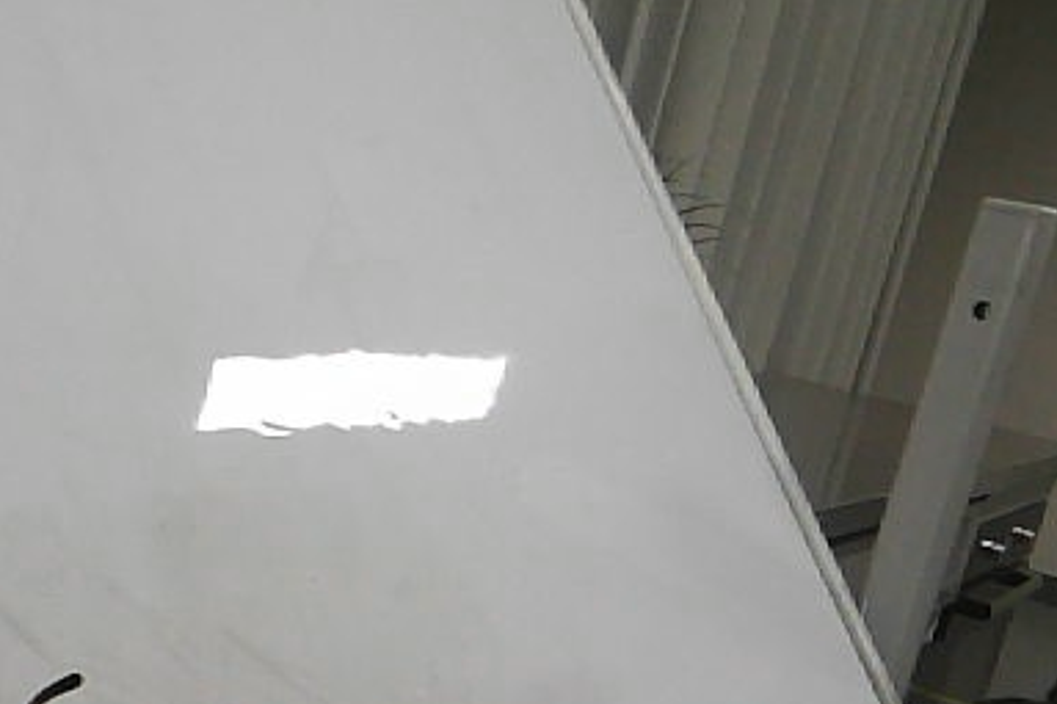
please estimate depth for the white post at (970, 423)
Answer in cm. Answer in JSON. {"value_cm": 73.3}
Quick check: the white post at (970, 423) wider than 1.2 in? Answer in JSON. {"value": true}
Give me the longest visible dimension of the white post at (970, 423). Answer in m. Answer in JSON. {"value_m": 0.257}
